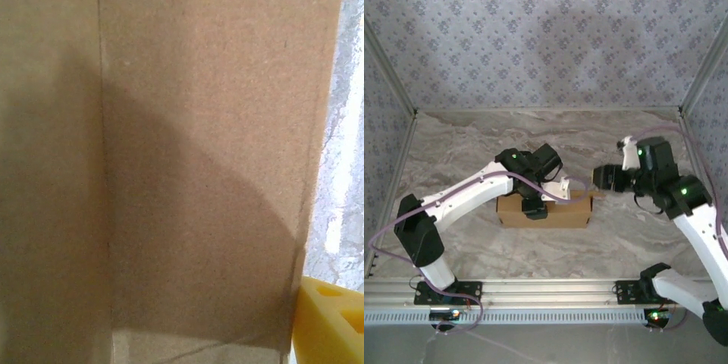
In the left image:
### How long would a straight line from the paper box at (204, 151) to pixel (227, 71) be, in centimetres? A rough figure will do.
2 centimetres

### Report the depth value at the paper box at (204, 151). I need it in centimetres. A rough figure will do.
7 centimetres

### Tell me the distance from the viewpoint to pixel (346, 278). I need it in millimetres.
237 millimetres

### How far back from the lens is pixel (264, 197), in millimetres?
71 millimetres

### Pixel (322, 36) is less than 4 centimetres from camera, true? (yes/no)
no

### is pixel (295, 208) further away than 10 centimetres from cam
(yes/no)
no

